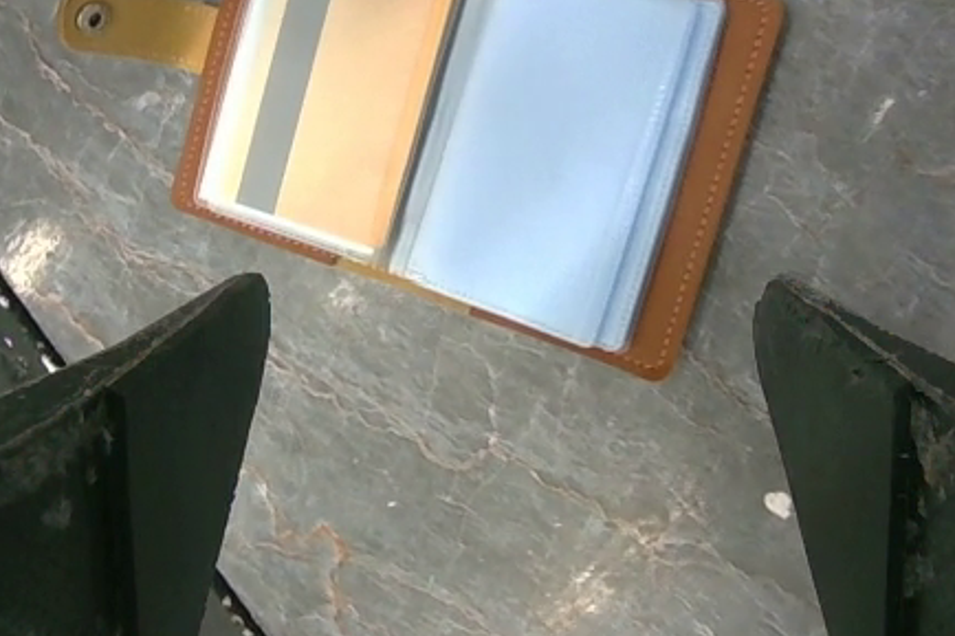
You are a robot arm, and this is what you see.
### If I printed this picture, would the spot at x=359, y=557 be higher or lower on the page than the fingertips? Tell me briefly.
The spot at x=359, y=557 is lower in the picture.

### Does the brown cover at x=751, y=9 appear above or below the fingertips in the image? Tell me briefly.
In the image, the brown cover at x=751, y=9 is above the fingertips.

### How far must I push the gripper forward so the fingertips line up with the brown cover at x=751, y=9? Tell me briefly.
The approach depth from the fingertips to the brown cover at x=751, y=9 is about 0.092m.

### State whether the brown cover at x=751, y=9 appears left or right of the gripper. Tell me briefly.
With the gripper as reference, the brown cover at x=751, y=9 sits to the right.

